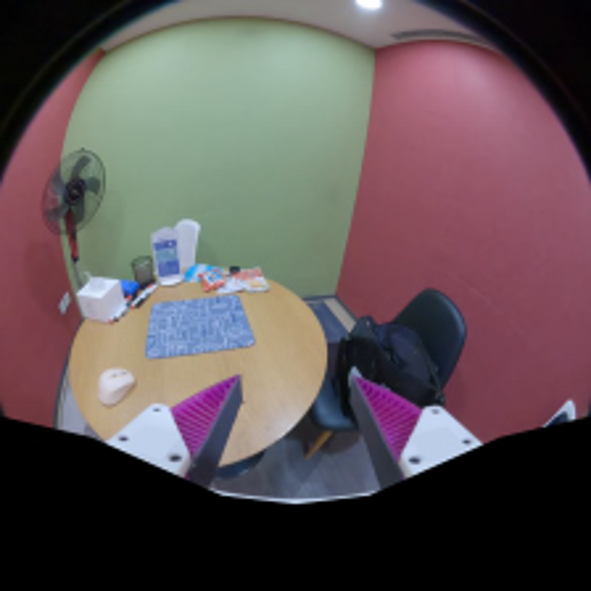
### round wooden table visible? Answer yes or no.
Yes.

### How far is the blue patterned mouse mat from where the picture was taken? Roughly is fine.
611 mm.

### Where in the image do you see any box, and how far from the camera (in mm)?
<101, 299>, 498 mm

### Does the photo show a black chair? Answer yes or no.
Yes.

